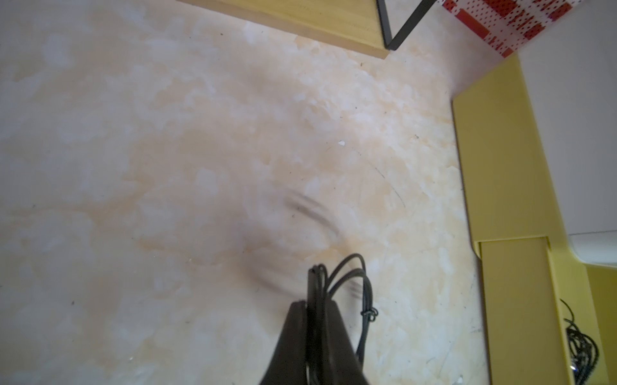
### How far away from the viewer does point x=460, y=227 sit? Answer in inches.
about 9.2 in

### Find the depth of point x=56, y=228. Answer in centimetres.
about 12.5 cm

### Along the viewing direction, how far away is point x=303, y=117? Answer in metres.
about 0.202 m

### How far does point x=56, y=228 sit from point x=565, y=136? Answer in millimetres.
about 359 mm

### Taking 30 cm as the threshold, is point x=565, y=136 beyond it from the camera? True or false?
false

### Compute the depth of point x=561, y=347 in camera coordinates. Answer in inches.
about 6.2 in

